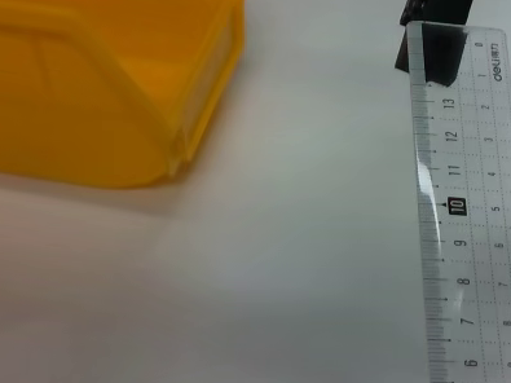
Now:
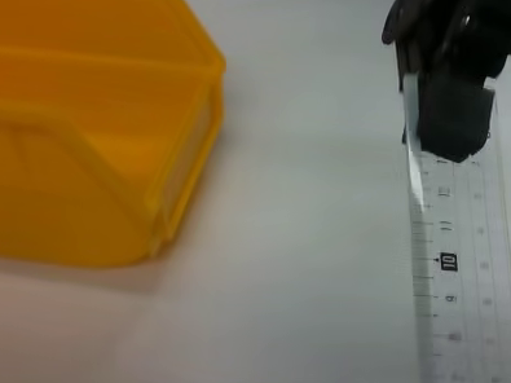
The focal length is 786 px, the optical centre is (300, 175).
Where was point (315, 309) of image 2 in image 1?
[334, 235]
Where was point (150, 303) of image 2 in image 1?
[168, 224]
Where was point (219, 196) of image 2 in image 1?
[239, 121]
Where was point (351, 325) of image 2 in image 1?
[371, 252]
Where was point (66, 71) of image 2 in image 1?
out of view
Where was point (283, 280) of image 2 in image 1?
[303, 206]
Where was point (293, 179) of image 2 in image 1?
[314, 107]
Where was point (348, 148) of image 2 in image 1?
[372, 78]
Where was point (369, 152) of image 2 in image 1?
[393, 82]
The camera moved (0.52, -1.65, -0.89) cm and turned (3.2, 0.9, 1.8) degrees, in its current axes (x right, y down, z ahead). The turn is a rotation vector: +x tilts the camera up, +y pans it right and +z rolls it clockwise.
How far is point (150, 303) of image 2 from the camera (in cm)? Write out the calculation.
Same point in image 1: (168, 224)
Lens distortion: small
Without the rotation = (168, 224) rotated by (-3.2, -0.9, -1.8) degrees = (157, 273)
Parallax in y = 273 - 303 = -30 px
Pixels from centre = 273 - 175 = 98 px
Depth = (focal length * move down - pixels from centre * move ahead) / parallax = (786 * (-1.65) - 98 * (-0.89)) / (-30) = (-1296.9 - (-87.22)) / (-30) = -1209.68 / (-30) = 40.3 cm
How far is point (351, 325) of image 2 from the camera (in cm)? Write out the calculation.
Same point in image 1: (371, 252)
Lens distortion: small
Without the rotation = (371, 252) rotated by (-3.2, -0.9, -1.8) degrees = (362, 294)
Parallax in y = 294 - 325 = -31 px
Pixels from centre = 294 - 175 = 119 px
Depth = (focal length * move down - pixels from centre * move ahead) / parallax = (786 * (-1.65) - 119 * (-0.89)) / (-31) = (-1296.9 - (-105.91)) / (-31) = -1190.99 / (-31) = 38.4 cm
